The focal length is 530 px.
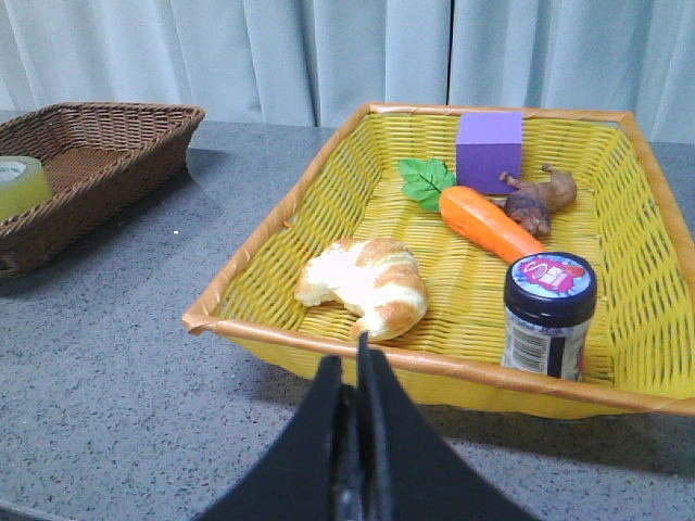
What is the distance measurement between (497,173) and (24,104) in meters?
0.848

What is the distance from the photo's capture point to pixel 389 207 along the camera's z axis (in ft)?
1.757

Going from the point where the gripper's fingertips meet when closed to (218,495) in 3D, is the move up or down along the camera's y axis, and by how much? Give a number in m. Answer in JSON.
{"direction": "down", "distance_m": 0.100}

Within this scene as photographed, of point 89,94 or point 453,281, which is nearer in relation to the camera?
point 453,281

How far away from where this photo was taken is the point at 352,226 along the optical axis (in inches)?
19.84

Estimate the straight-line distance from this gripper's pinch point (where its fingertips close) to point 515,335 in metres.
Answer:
0.212

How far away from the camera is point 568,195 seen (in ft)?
1.626

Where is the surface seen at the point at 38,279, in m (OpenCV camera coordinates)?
(-0.270, 0.028, 0.476)

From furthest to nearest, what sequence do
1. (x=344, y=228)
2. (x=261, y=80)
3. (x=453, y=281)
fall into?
(x=261, y=80) > (x=344, y=228) > (x=453, y=281)

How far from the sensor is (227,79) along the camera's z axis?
2.644 feet

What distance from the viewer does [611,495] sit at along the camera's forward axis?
27.6cm

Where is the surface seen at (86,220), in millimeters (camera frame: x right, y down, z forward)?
(-248, -26, 518)

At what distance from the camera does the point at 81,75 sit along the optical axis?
88.4 centimetres

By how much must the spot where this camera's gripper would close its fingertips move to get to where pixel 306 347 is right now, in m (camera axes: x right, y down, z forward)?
(-0.023, 0.022, 0.171)

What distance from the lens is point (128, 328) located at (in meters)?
0.411

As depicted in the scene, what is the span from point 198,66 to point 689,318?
720 millimetres

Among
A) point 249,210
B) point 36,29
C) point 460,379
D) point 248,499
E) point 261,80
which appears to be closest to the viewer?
point 248,499

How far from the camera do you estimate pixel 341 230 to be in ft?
1.601

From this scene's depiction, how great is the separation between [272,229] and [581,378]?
23.6 cm

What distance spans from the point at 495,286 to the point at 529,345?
0.127 metres

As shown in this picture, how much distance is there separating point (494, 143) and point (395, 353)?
0.955 feet

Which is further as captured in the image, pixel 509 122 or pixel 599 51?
pixel 599 51

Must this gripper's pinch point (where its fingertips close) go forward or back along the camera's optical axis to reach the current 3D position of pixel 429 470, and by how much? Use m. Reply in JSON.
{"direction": "back", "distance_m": 0.046}

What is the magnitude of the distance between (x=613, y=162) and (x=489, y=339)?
0.259m

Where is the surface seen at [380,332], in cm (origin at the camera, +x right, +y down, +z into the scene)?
(2.4, 5.5, 34.6)

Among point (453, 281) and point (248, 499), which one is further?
point (453, 281)

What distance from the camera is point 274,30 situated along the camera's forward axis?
2.421ft
